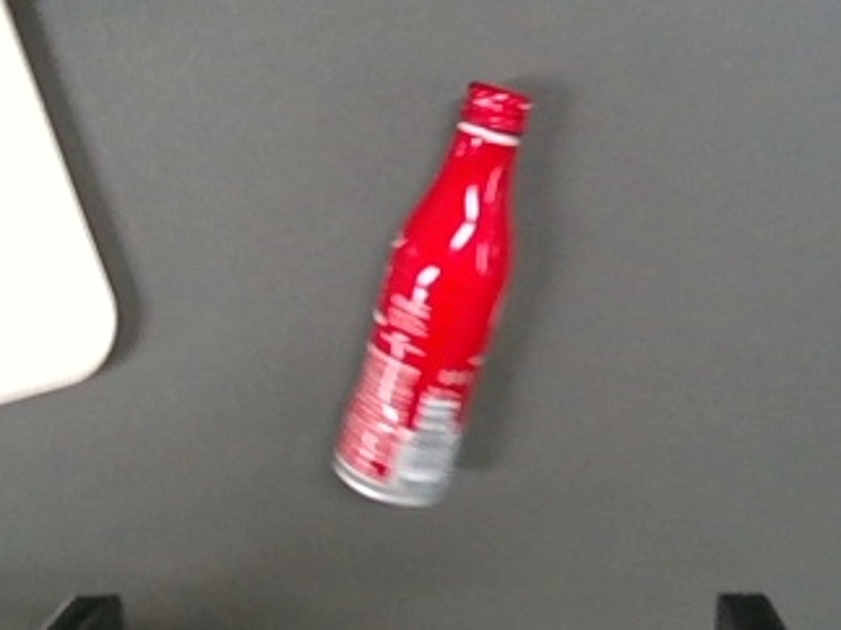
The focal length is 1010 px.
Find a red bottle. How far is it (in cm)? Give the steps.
Location: (451, 253)
Endpoints: (383, 501), (499, 87)
Span in the image = sqrt((499 - 383)**2 + (501 - 87)**2) = 430 px
Physical span ~ 18.4 cm
Distance from the camera = focal length * physical span / span in the image = 1010 * 18.4 / 430 = 43.2 cm
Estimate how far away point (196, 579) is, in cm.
49.4
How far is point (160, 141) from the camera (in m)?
0.451
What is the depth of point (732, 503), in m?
0.477
